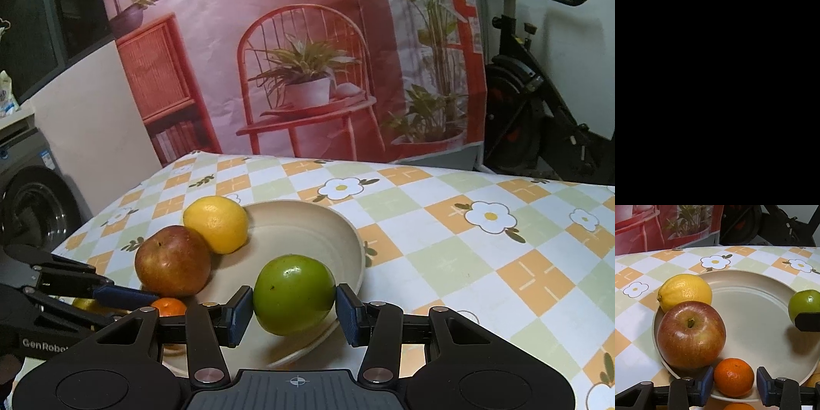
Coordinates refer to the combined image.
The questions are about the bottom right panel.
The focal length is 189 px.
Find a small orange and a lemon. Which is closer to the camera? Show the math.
Small orange: pixel (734, 377), depth ≈ 15.4 cm
Lemon: pixel (685, 291), depth ≈ 18.9 cm
Depths: 15.4 < 18.9
Closer: small orange
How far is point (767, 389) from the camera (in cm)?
11.0
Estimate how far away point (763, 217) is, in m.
1.103
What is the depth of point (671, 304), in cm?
18.6
